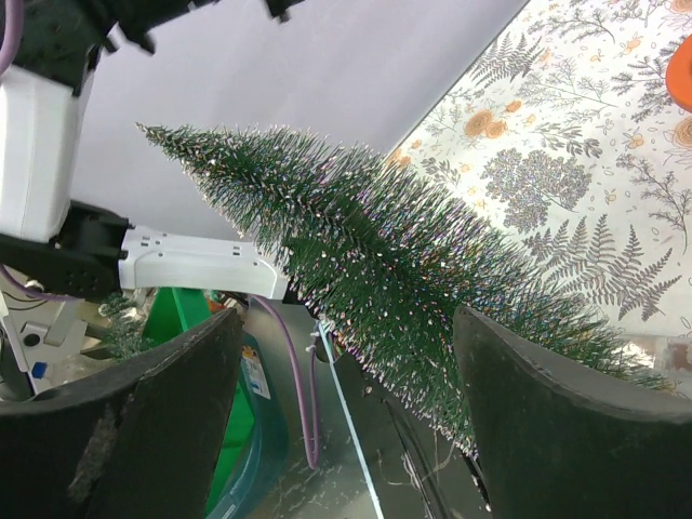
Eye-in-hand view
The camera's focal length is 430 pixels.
From the lens, the surface at (142, 92) is about 0.658 m away.
The distance from the camera to the surface at (199, 443) comes out to 0.107 m.
Measured from the camera, the surface at (669, 84) is 0.326 m away.
Checking the surface at (235, 381) against the surface at (583, 102), the farther from the camera turns out to be the surface at (583, 102).
The vector from the surface at (583, 102) to the surface at (199, 443) has a length of 0.566 m.
The range from the camera to the surface at (636, 173) is 0.425 m.
Measured in 3D, the distance from the surface at (235, 381) to the surface at (649, 409) is 0.114 m.
